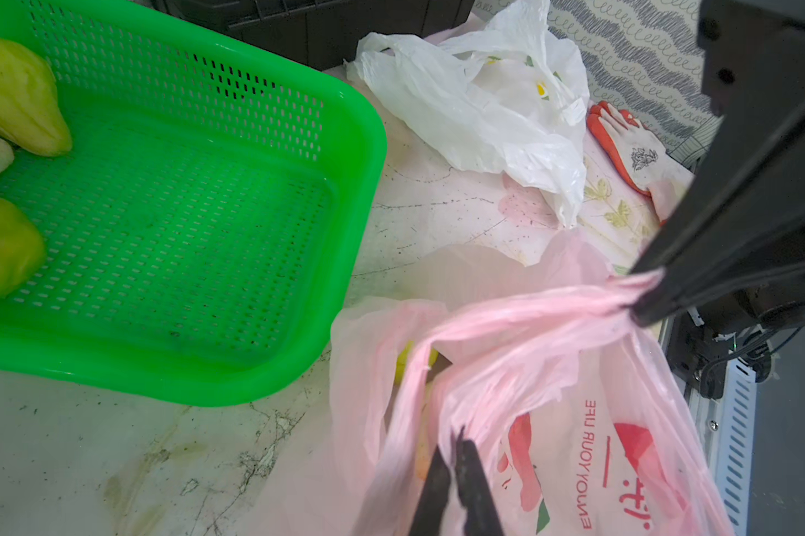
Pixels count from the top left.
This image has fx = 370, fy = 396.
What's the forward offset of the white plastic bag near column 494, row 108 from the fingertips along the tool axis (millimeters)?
357 millimeters.
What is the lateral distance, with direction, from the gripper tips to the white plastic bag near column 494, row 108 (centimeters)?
Right: 4.2 centimeters.
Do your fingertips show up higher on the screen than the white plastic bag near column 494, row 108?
No.
